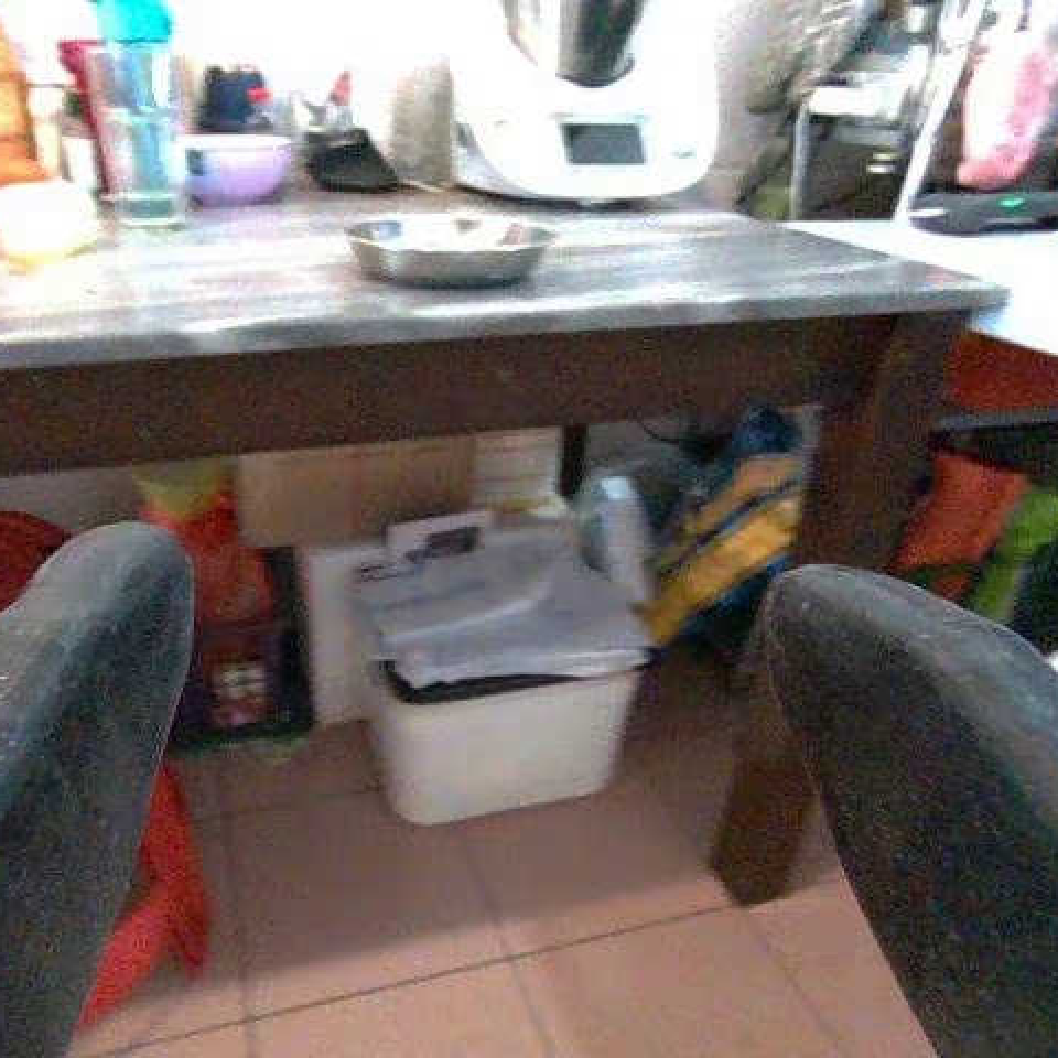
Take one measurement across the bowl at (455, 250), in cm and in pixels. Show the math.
Actual size ≈ 13.3 cm
Endpoints: (353, 250), (545, 250)
Size in the image = 545 - 353 = 192 px
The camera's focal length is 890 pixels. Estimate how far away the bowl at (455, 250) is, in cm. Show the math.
Depth = focal length × actual size / size in the image = 890 × 13.3 / 192 = 61.7 cm
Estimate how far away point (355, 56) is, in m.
1.052
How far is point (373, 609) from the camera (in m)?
1.055
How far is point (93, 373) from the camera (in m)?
0.512
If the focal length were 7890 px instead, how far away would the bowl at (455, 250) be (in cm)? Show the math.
Depth = focal length × actual size / size in the image = 7890 × 13.3 / 192 = 546.5 cm
